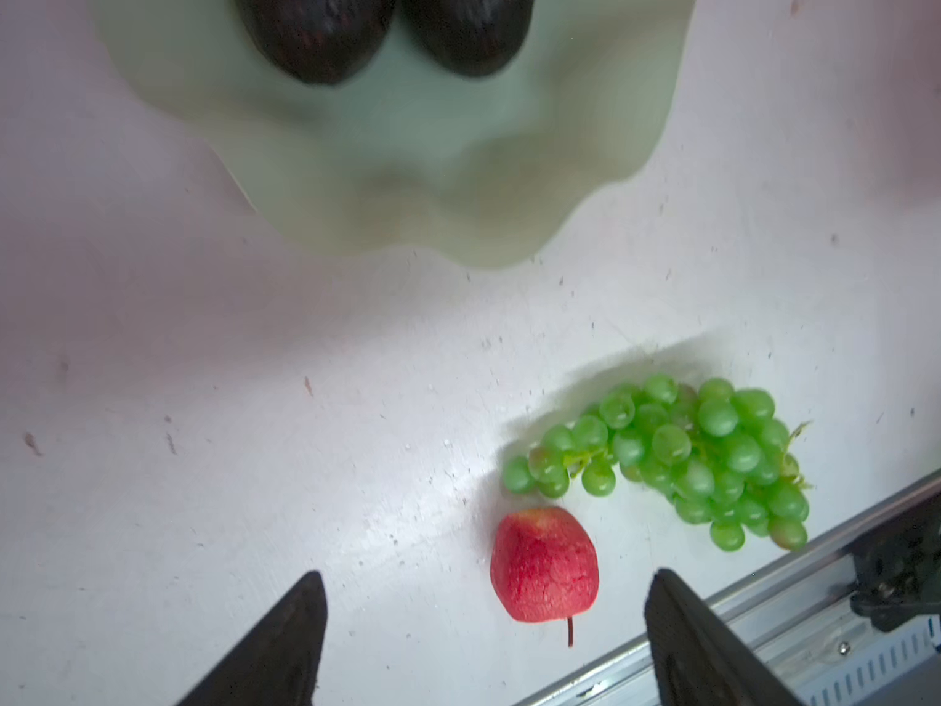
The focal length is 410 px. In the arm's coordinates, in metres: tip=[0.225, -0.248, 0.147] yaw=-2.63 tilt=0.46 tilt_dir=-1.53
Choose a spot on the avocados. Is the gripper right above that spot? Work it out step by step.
Avocados: at (317, 31)
Going straight down, the gripper lands at: (421, 448)
Error right in the image: about -0.043 m
Error up in the image: about 0.164 m
Image right, in the arm's axes = (cos(yaw), sin(yaw)) = (cos(-2.63), sin(-2.63)) = (-0.872, -0.490)
Image up, in the arm's axes = (-sin(yaw), cos(yaw)) = (0.490, -0.872)
Move = error right * image right + error up * image up = -0.043 * (-0.872, -0.490) + 0.164 * (0.490, -0.872) = (0.118, -0.122) m
New position = tip + move = (0.225, -0.248) + (0.118, -0.122) = (0.343, -0.370) m
Distance to move = sqrt(0.118^2 + (-0.122)^2) = 0.170 m
Lined up (within 0.02 m)? 0.170 >= 0.02, so no
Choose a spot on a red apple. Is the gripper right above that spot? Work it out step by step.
Red apple: at (545, 567)
Going straight down, the gripper lands at: (421, 448)
Error right in the image: about 0.053 m
Error up in the image: about -0.045 m
Image right, in the arm's axes = (cos(yaw), sin(yaw)) = (cos(-2.63), sin(-2.63)) = (-0.872, -0.490)
Image up, in the arm's axes = (-sin(yaw), cos(yaw)) = (0.490, -0.872)
Move = error right * image right + error up * image up = 0.053 * (-0.872, -0.490) + (-0.045) * (0.490, -0.872) = (-0.068, 0.013) m
New position = tip + move = (0.225, -0.248) + (-0.068, 0.013) = (0.157, -0.235) m
Distance to move = sqrt((-0.068)^2 + 0.013^2) = 0.069 m
Lined up (within 0.02 m)? 0.069 >= 0.02, so no
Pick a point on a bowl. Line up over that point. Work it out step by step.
Bowl: at (465, 167)
Going straight down, the gripper lands at: (421, 448)
Error right in the image: about 0.022 m
Error up in the image: about 0.139 m
Image right, in the arm's axes = (cos(yaw), sin(yaw)) = (cos(-2.63), sin(-2.63)) = (-0.872, -0.490)
Image up, in the arm's axes = (-sin(yaw), cos(yaw)) = (0.490, -0.872)
Move = error right * image right + error up * image up = 0.022 * (-0.872, -0.490) + 0.139 * (0.490, -0.872) = (0.049, -0.132) m
New position = tip + move = (0.225, -0.248) + (0.049, -0.132) = (0.274, -0.380) m
Distance to move = sqrt(0.049^2 + (-0.132)^2) = 0.141 m
Lined up already (within 0.02 m)? 0.141 >= 0.02, so no
